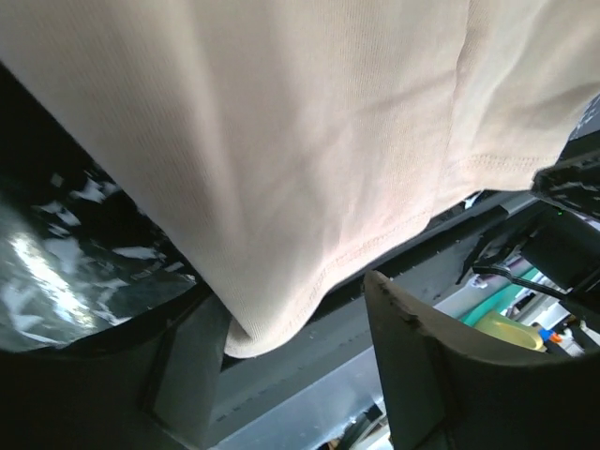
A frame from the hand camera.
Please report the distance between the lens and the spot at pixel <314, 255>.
That's 15.2 cm.
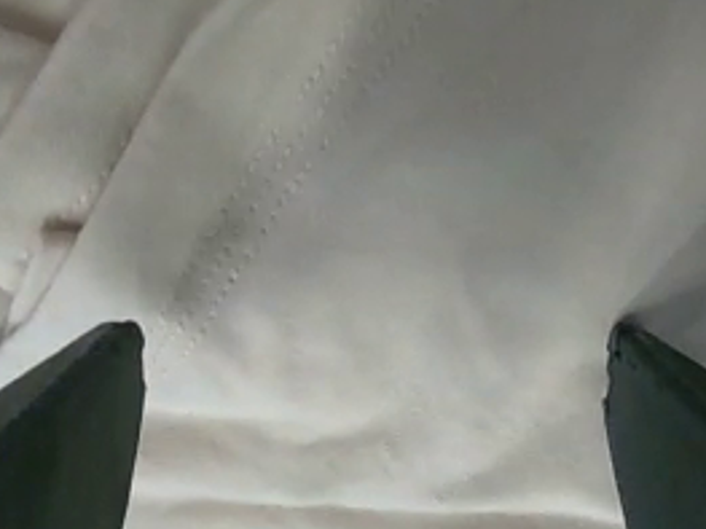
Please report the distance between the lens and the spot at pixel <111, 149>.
That's 14.4 cm.
